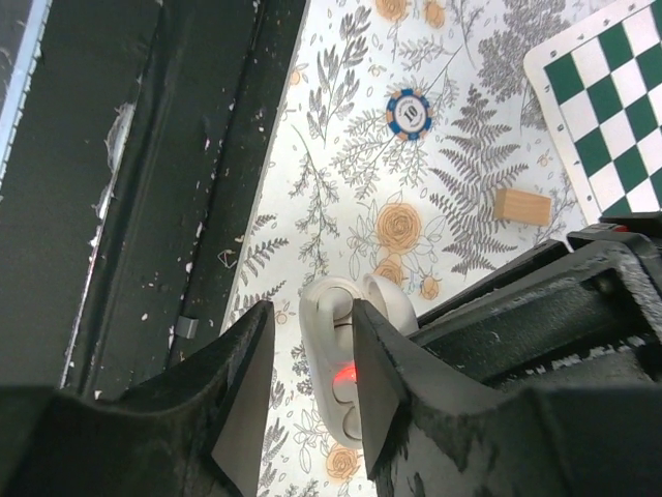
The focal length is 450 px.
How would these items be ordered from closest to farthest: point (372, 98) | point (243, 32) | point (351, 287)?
point (351, 287)
point (243, 32)
point (372, 98)

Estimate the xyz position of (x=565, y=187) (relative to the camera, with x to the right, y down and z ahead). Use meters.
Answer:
(0.215, -0.056, 0.418)

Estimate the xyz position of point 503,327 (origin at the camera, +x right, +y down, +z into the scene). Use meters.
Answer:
(0.052, 0.024, 0.136)

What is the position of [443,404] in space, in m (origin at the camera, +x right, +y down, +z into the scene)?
(0.016, 0.023, 0.065)

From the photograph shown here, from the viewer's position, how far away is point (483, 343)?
0.138m

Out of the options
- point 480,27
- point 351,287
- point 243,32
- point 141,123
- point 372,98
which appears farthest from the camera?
point 480,27

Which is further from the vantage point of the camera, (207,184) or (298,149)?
(298,149)

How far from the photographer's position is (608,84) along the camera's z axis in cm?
43.2

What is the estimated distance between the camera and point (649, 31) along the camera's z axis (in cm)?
44.8

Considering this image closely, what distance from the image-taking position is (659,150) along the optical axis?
0.460m

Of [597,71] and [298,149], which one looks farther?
[597,71]

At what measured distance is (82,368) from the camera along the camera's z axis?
0.905 feet

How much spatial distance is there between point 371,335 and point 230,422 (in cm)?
4.4

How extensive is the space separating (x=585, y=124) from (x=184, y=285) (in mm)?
384

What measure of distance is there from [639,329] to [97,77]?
30.2cm

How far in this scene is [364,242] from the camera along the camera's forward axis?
1.138 ft

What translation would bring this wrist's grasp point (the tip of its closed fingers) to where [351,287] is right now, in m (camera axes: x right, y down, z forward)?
(0.014, -0.005, 0.019)

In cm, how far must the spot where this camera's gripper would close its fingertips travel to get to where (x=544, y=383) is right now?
7.4

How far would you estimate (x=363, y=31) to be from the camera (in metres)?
0.341

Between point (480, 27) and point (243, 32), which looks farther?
point (480, 27)

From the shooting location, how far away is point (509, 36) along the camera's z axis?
39.0 centimetres

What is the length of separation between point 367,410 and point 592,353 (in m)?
0.066

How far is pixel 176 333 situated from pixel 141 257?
57mm

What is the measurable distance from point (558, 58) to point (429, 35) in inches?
5.24

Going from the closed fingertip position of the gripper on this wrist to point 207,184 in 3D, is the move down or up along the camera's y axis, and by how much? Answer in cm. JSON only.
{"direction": "up", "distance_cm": 6.3}

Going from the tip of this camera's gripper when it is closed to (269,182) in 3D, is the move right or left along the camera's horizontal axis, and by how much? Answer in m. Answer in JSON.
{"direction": "left", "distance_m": 0.038}

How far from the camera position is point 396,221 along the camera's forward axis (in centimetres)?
35.6
